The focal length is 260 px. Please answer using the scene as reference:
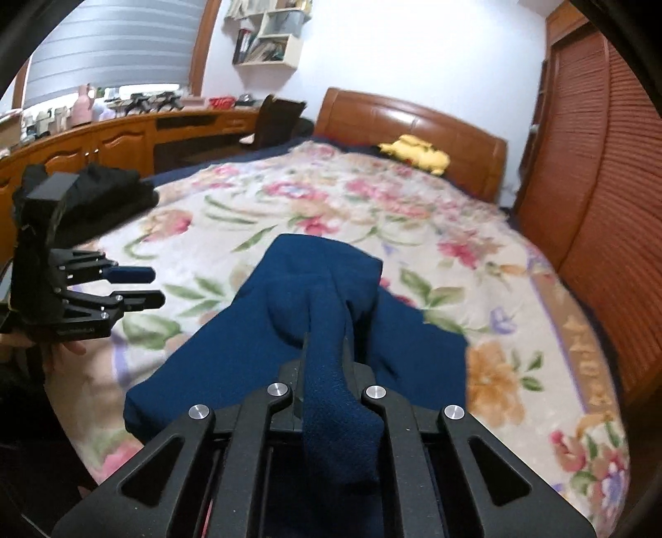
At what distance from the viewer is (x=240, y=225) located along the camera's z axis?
0.53 meters

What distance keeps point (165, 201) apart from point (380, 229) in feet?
1.94

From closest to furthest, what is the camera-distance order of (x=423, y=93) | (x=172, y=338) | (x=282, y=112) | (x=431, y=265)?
(x=172, y=338), (x=431, y=265), (x=282, y=112), (x=423, y=93)

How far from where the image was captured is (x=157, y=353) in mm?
231

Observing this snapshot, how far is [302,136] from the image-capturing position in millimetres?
1724

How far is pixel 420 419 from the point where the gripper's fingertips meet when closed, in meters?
0.07

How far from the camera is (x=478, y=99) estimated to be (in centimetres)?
132.0

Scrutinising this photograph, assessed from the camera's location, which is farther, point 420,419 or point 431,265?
point 431,265

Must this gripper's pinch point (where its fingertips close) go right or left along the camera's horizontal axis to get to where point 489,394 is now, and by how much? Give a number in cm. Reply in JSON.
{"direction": "right", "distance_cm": 22.7}

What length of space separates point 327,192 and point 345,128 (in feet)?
4.07

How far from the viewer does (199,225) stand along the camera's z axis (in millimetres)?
499

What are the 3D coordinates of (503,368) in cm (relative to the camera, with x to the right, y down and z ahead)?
(28.3, 14.7, 30.8)

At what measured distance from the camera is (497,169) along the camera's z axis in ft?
4.79

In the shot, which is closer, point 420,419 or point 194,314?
point 420,419

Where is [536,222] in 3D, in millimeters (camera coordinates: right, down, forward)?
(1156, -288, 1009)

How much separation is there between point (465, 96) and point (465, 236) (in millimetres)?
1491

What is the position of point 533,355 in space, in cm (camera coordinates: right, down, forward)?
(38.4, 14.8, 33.0)

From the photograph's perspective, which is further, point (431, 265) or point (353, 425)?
point (431, 265)

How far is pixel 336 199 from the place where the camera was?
0.79 metres

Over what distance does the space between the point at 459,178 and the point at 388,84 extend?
91.5 centimetres

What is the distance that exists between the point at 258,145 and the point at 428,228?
3.574 ft

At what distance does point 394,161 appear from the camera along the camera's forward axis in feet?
4.96

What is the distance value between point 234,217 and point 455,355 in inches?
20.58

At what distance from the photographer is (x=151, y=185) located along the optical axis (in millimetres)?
490

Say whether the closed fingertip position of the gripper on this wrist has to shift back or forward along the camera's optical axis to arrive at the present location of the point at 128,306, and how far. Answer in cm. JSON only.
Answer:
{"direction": "forward", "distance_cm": 4.2}

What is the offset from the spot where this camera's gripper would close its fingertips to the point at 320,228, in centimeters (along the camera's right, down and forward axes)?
(-0.9, -14.5, 46.0)

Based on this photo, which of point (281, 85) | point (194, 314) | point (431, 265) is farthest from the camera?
point (281, 85)
